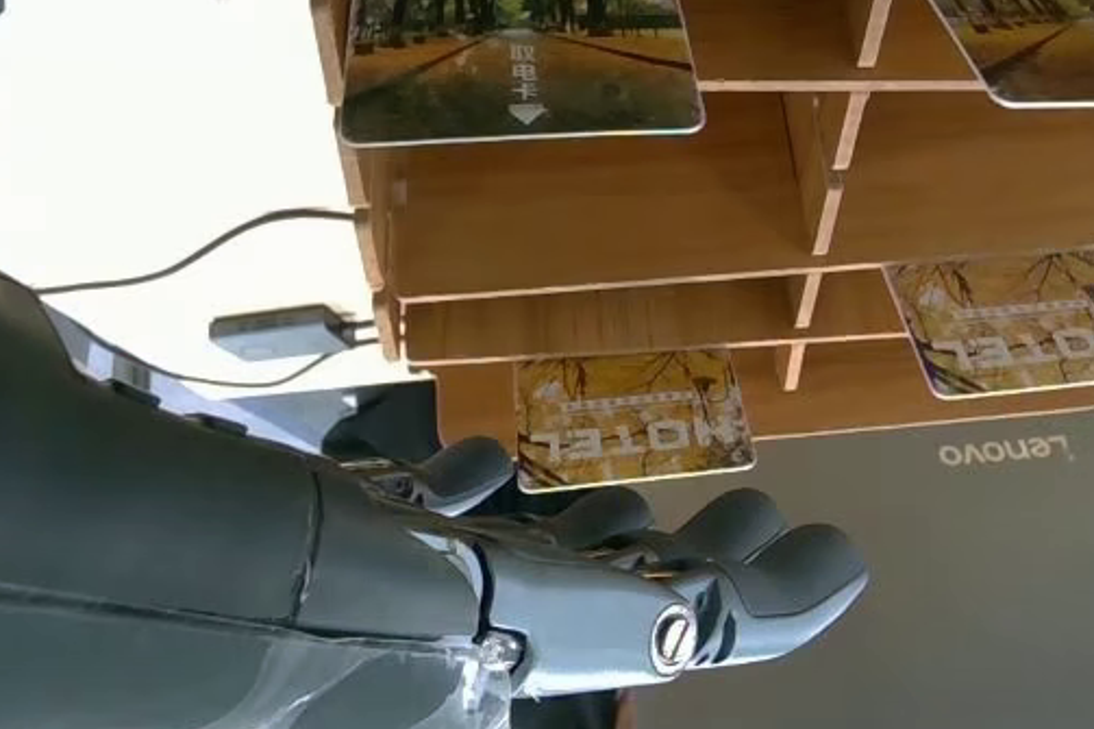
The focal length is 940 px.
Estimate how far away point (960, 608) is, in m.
0.37
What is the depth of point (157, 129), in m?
0.33
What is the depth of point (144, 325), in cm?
49.8
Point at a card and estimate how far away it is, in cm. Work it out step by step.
Position in the image: (629, 418)
Opposite edges: (519, 428), (742, 403)
Size in pixels = √((742 - 519)² + (428 - 403)²) = 224 px
Real size ≈ 5.2 cm
Distance from the camera = focal length · real size / size in pixels = 940 · 5.2 / 224 = 21.8 cm
